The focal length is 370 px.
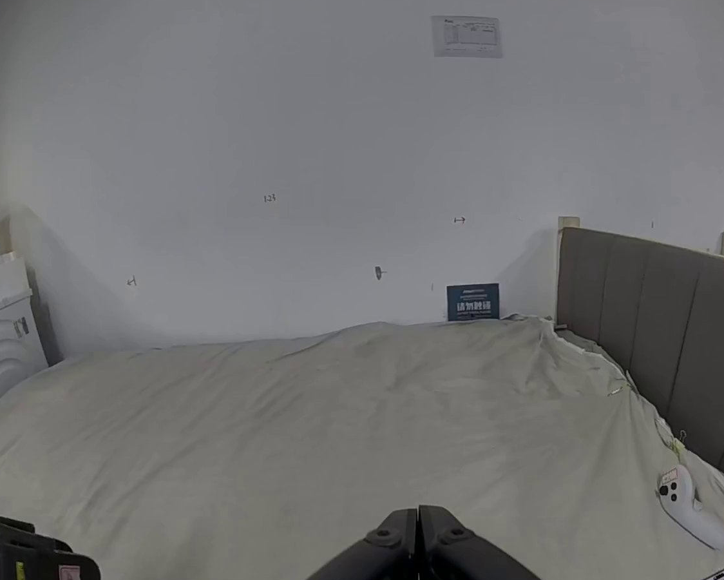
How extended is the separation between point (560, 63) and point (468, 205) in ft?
2.025

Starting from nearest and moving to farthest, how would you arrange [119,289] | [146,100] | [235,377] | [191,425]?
[191,425] → [235,377] → [146,100] → [119,289]

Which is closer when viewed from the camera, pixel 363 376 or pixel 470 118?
pixel 363 376

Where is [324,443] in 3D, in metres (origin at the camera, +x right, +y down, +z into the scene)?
(-0.070, 0.255, 0.580)

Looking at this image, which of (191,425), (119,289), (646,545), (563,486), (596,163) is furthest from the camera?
(119,289)

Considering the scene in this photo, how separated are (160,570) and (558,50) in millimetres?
1622

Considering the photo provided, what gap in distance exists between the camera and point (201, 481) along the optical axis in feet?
1.679

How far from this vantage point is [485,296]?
1.181 m

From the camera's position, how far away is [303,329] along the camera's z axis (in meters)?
1.270

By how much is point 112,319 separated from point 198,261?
53.0cm

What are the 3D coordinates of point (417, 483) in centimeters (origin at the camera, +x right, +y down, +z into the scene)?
(7.2, 26.8, 45.7)

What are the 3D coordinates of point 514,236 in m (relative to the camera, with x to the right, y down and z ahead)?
(0.491, -0.189, 1.130)

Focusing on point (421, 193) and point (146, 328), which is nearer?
point (421, 193)

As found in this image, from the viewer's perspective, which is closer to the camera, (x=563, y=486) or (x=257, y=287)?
(x=563, y=486)

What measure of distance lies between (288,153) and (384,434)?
940 millimetres

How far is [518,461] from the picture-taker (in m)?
0.455

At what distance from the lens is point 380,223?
1173 millimetres

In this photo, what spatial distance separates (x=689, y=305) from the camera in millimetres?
424

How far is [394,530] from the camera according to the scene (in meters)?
0.081

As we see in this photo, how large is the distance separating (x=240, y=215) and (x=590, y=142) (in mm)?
1203

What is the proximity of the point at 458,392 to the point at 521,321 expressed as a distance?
0.497m

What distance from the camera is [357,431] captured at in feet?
1.991

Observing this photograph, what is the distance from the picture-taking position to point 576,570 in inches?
10.38
